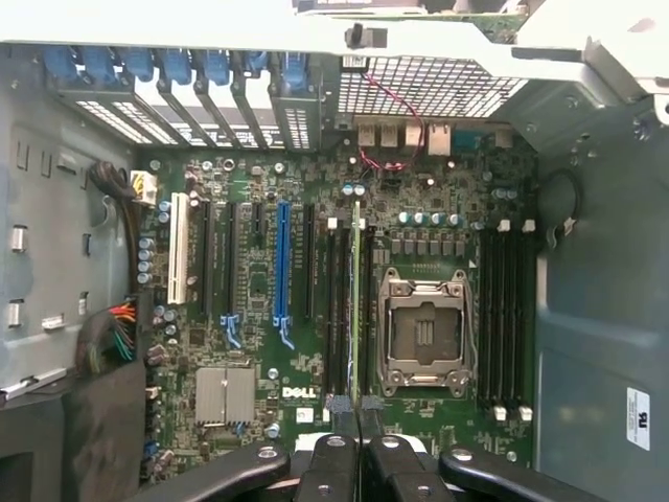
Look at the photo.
1. In terms of distance from the camera, does pixel (x=132, y=97) exceed the processor socket @ (x=422, y=329)?
no
2. So how far away from us is pixel (x=137, y=257) in this picture (meters)? No need to be exact.
0.33 m
3. Pixel (x=528, y=398) and pixel (x=171, y=95): which of them is farther from the lens?
pixel (x=528, y=398)
4. How much distance lies between the processor socket @ (x=422, y=329) and pixel (x=171, y=95), point to point (meters)? No need to be exact.
0.24 m
